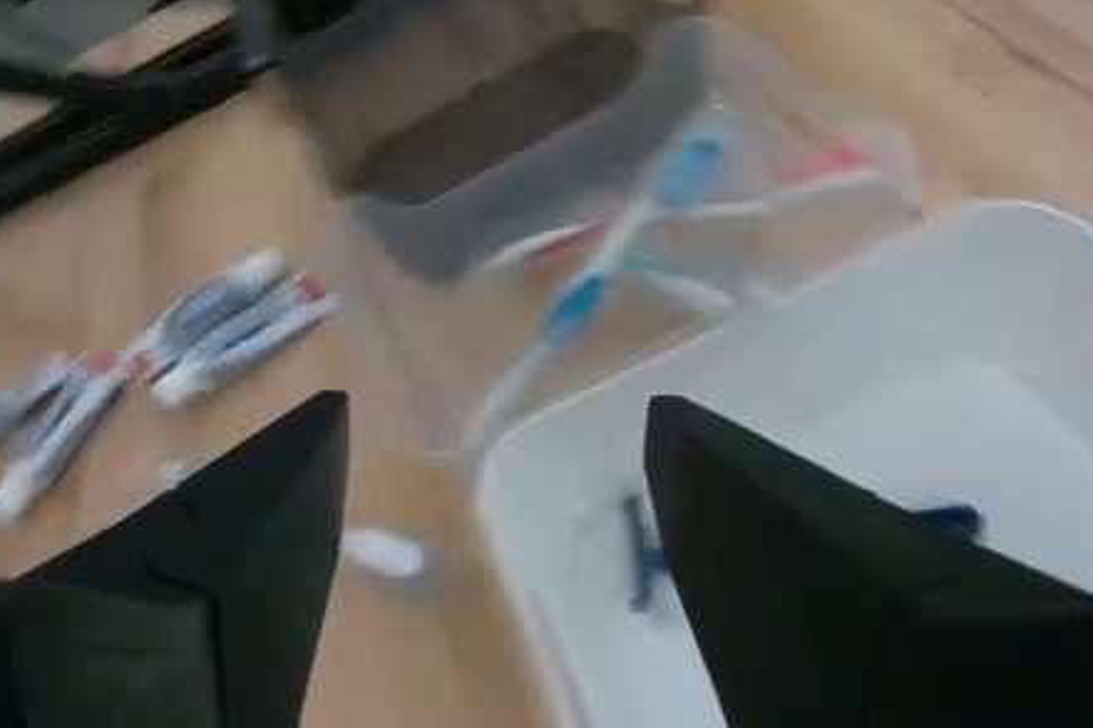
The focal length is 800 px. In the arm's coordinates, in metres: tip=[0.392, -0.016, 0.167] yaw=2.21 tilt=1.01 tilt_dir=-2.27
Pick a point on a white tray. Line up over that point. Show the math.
White tray: pixel (937, 376)
Going straight down, the gripper lands at: (679, 660)
Offset right in the picture ≈ 0.104 m
Offset up in the picture ≈ 0.086 m
Picture right, in the arm's axes = (cos(yaw), sin(yaw)) = (cos(2.21), sin(2.21)) = (-0.597, 0.803)
Picture up, in the arm's axes = (-sin(yaw), cos(yaw)) = (-0.803, -0.597)
Move = offset right × picture right + offset up × picture up = 0.104 × (-0.597, 0.803) + 0.086 × (-0.803, -0.597) = (-0.131, 0.032) m
New position = tip + move = (0.392, -0.016) + (-0.131, 0.032) = (0.261, 0.016) m
Distance to move = √((-0.131)² + 0.032²) = 0.135 m
Lined up already (within 0.02 m)? 0.135 ≥ 0.02, so no
